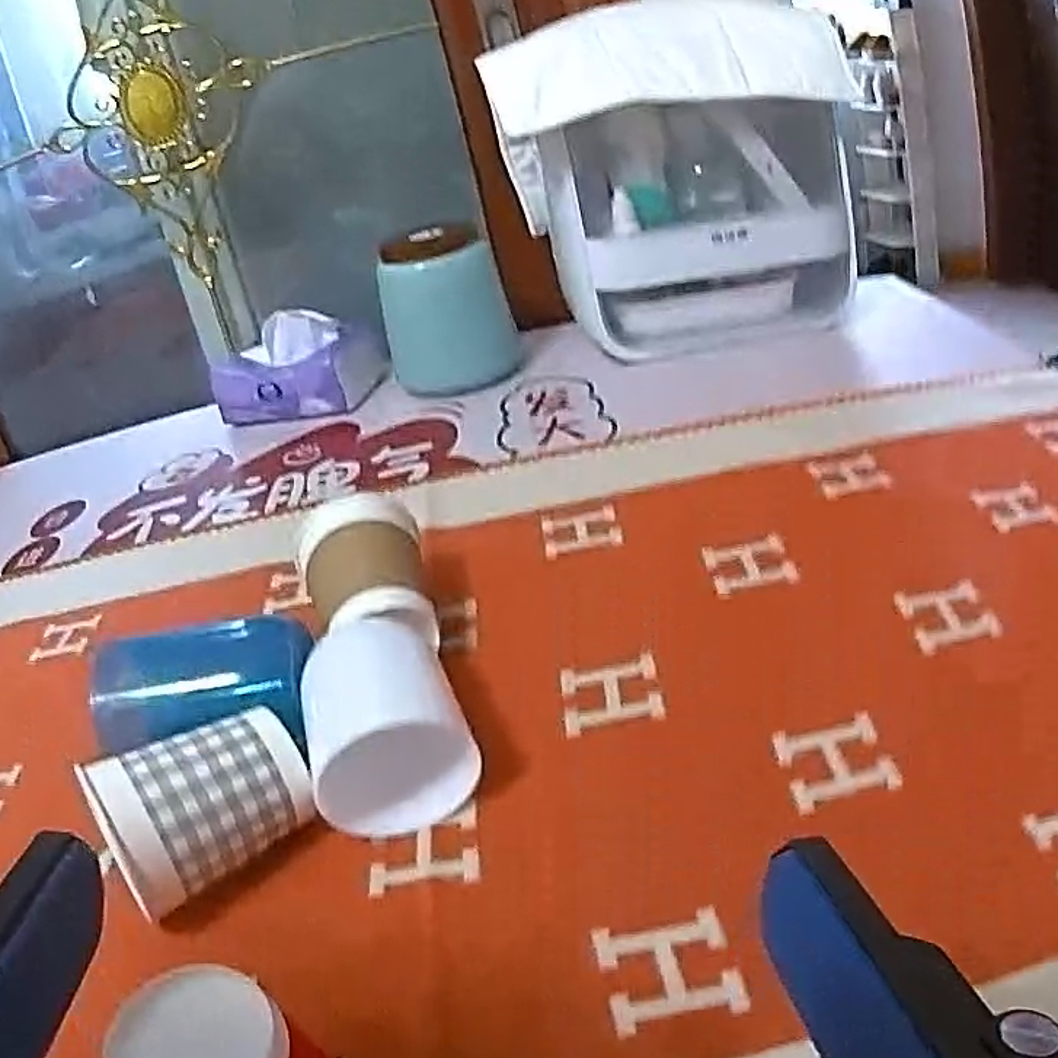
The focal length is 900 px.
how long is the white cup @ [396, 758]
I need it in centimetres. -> 9.9 cm
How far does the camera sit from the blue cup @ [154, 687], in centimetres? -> 40.4 cm
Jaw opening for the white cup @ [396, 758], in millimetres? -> 63 mm
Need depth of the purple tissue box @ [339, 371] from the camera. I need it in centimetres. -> 78.2 cm
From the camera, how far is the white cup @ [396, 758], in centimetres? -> 35.0 cm
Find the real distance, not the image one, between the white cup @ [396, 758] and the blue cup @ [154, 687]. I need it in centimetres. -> 12.9 cm
